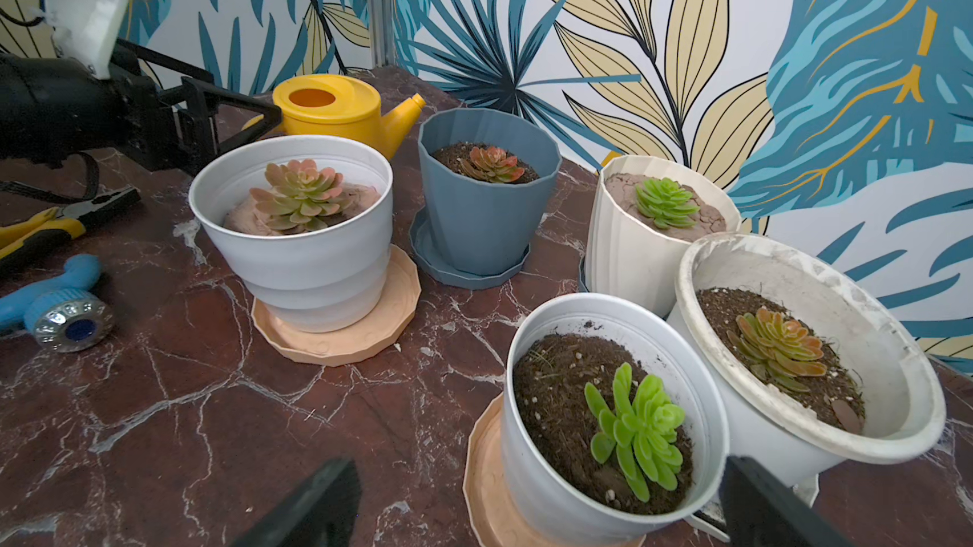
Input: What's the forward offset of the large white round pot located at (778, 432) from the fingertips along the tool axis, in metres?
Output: Approximately 0.091 m
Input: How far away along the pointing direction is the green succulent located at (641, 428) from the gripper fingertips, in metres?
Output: Approximately 0.085 m
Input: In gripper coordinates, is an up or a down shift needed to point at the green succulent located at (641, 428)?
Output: Down
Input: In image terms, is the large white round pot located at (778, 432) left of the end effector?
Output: No
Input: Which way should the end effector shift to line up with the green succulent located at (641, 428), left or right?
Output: Right
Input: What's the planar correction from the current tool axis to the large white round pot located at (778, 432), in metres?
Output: Right 0.134 m / down 0.091 m
